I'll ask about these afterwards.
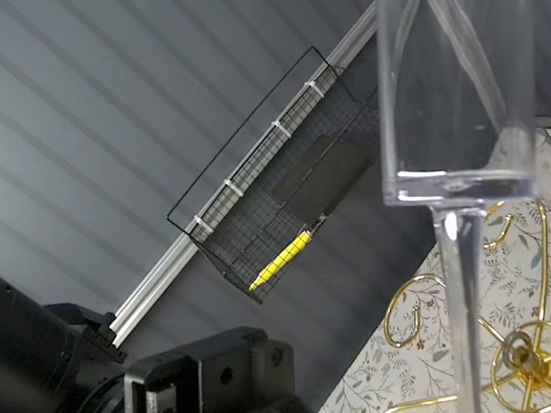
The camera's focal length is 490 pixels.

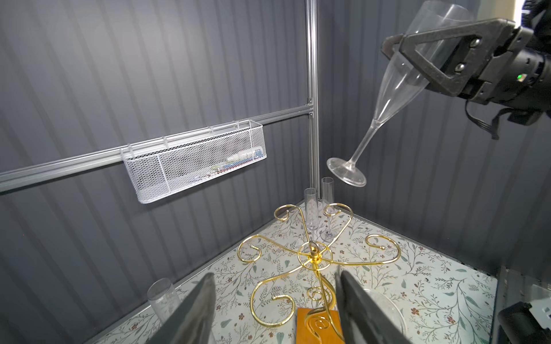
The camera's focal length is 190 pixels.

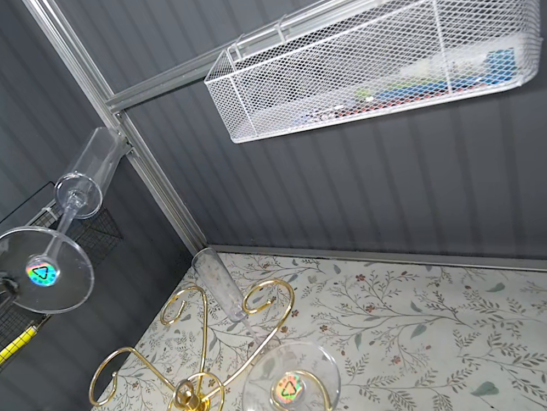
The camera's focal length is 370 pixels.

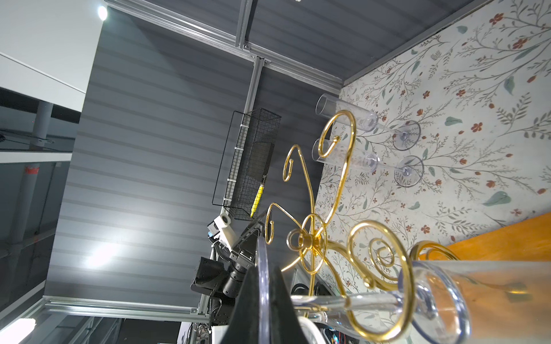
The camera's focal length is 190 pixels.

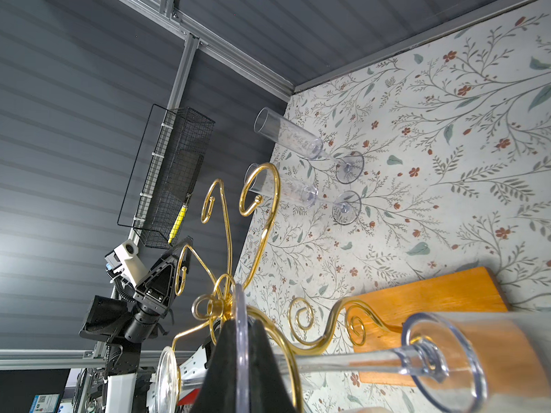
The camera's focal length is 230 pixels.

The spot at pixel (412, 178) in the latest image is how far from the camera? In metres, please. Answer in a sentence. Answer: The spot at pixel (412, 178) in the latest image lies at roughly 0.436 m from the camera.
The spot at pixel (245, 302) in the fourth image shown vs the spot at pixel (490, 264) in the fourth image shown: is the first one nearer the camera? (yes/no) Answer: Yes
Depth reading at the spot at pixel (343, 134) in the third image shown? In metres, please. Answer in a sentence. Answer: In camera coordinates, the spot at pixel (343, 134) in the third image shown has a depth of 0.687 m.
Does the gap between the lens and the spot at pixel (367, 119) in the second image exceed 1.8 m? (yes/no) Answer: No
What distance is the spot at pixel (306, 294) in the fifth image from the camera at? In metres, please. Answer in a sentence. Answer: By my estimate, the spot at pixel (306, 294) in the fifth image is 0.562 m from the camera.
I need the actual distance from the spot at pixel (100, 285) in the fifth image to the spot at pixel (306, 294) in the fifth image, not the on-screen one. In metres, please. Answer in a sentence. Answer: In the real scene, the spot at pixel (100, 285) in the fifth image and the spot at pixel (306, 294) in the fifth image are separated by 0.641 m, point to point.
